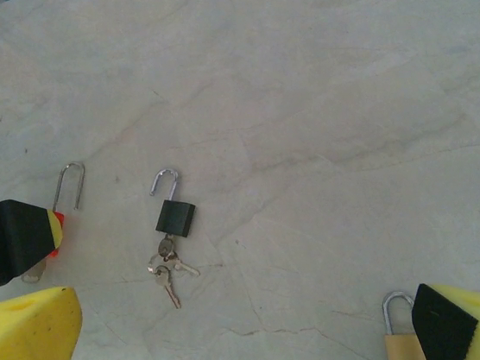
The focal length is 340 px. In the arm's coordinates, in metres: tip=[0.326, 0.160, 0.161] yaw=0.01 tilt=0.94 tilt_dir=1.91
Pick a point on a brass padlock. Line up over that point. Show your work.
Brass padlock: at (397, 347)
Spot straight below the gripper: (339, 313)
Error right in the picture ≈ 0.032 m
Error up in the picture ≈ -0.018 m
Picture right, in the arm's axes = (cos(yaw), sin(yaw)) = (cos(0.01), sin(0.01)) = (1.000, 0.010)
Picture up, in the arm's axes = (-sin(yaw), cos(yaw)) = (-0.010, 1.000)
Move = error right × picture right + error up × picture up = 0.032 × (1.000, 0.010) + (-0.018) × (-0.010, 1.000) = (0.032, -0.018) m
Goal = tip + move = (0.326, 0.160) + (0.032, -0.018) = (0.358, 0.142) m
Distance to move = √(0.032² + (-0.018)²) = 0.037 m
Lined up before moving (within 0.02 m)? 0.037 ≥ 0.02, so no
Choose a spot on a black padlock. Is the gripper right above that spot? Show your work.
Black padlock: at (175, 217)
Spot straight below the gripper: (339, 313)
Error right in the picture ≈ -0.124 m
Error up in the picture ≈ 0.076 m
Picture right, in the arm's axes = (cos(yaw), sin(yaw)) = (cos(0.01), sin(0.01)) = (1.000, 0.010)
Picture up, in the arm's axes = (-sin(yaw), cos(yaw)) = (-0.010, 1.000)
Move = error right × picture right + error up × picture up = -0.124 × (1.000, 0.010) + 0.076 × (-0.010, 1.000) = (-0.125, 0.075) m
Goal = tip + move = (0.326, 0.160) + (-0.125, 0.075) = (0.201, 0.235) m
Distance to move = √((-0.125)² + 0.075²) = 0.146 m
Lined up (within 0.02 m)? 0.146 ≥ 0.02, so no
